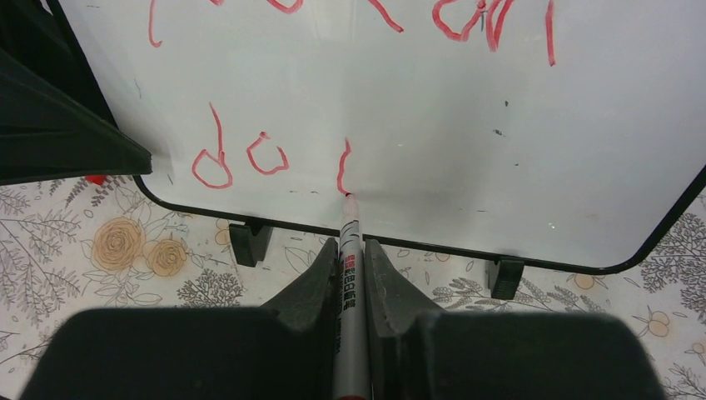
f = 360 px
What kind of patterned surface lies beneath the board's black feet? A floral-patterned surface
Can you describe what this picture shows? A black gripper holds a marker against a whiteboard, writing red letters, with a floral-patterned surface below.
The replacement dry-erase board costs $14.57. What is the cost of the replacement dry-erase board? $14.57
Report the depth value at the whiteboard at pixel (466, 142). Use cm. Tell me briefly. 16.9 cm.
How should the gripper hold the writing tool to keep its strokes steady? Firmly by the barrel, tip exposed
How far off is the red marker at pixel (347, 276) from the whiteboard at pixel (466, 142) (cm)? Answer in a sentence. I'd say 9.0 cm.
